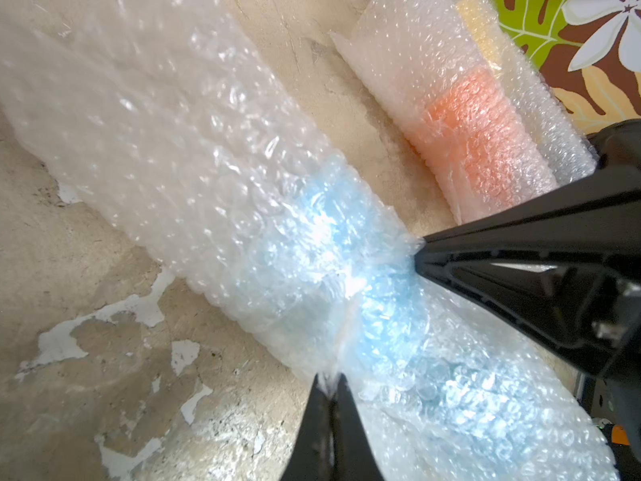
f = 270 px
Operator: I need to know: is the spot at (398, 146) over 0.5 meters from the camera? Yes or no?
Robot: no
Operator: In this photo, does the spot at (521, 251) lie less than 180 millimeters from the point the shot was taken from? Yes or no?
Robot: yes
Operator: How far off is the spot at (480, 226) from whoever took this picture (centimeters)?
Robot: roughly 11.1 centimeters
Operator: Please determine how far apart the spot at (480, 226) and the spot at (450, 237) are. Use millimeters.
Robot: roughly 12 millimeters
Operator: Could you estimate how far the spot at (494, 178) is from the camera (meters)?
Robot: roughly 0.242 meters
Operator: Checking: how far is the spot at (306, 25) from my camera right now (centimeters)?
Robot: roughly 27.0 centimeters
